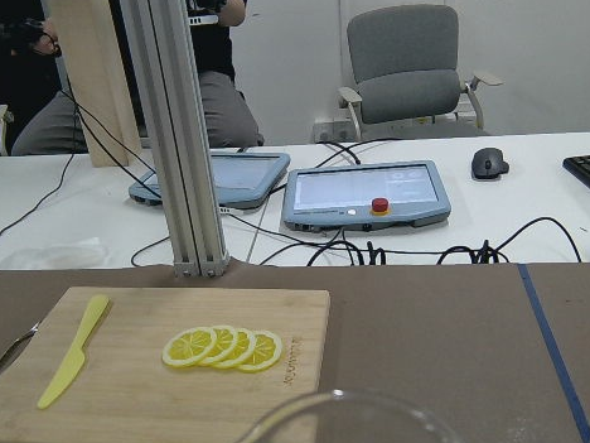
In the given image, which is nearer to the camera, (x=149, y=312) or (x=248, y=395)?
(x=248, y=395)

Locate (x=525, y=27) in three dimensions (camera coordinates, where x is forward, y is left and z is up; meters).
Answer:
(2.381, -0.938, 0.792)

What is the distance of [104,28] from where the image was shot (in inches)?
50.47

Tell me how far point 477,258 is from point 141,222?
2.112ft

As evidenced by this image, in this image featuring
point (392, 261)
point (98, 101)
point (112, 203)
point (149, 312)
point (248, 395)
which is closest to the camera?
point (248, 395)

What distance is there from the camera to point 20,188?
1335mm

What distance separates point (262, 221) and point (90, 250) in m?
0.31

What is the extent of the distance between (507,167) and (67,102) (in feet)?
3.85

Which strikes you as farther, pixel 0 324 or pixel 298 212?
pixel 298 212

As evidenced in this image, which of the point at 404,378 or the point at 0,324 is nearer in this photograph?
the point at 404,378

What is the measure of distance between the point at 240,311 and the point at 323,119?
2.06m

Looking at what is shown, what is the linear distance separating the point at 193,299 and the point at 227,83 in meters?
1.08

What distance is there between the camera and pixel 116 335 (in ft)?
2.10

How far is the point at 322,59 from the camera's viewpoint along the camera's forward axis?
2.51 meters

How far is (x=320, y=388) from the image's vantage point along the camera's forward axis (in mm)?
566

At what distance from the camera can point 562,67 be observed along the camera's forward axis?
2.44m

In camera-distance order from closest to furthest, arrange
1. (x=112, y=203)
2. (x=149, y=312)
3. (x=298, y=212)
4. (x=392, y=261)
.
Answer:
(x=149, y=312)
(x=392, y=261)
(x=298, y=212)
(x=112, y=203)

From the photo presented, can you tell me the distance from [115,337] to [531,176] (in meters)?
0.87

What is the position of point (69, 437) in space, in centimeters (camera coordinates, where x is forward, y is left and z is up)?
(52.1, 20.2, -19.3)

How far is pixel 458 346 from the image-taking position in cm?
60.6

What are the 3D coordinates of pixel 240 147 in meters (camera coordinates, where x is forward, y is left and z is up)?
(1.458, 0.137, 0.186)

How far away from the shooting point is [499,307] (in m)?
0.66

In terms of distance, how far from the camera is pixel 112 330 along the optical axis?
25.54 inches
